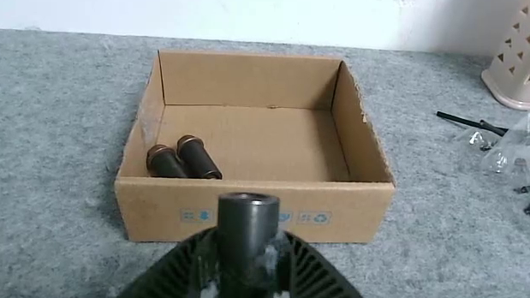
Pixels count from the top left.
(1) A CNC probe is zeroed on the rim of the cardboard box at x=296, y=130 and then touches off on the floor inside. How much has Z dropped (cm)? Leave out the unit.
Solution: 5
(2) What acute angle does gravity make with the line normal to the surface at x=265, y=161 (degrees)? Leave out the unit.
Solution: 0
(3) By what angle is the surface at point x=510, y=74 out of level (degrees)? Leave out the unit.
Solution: 85
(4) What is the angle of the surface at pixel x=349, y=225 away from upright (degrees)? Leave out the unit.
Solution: 0
